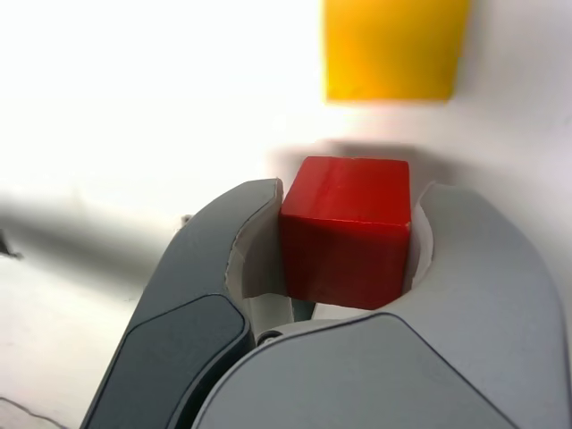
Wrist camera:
How wide is the red cube seen at (344, 259), so I know how far to open the claw (inches)? Answer: The physical width of the red cube seen at (344, 259) comes out to 1.5 inches.
Can u tell how long the red cube seen at (344, 259) is
Report lengths in inches. Answer: Taking its longest dimension, the red cube seen at (344, 259) measures about 2.1 inches.
Please determine how far apart the red cube seen at (344, 259) and the yellow cube seen at (393, 50) are. Report lengths in inches. Answer: The estimated distance from the yellow cube seen at (393, 50) to the red cube seen at (344, 259) is 2.5 inches.
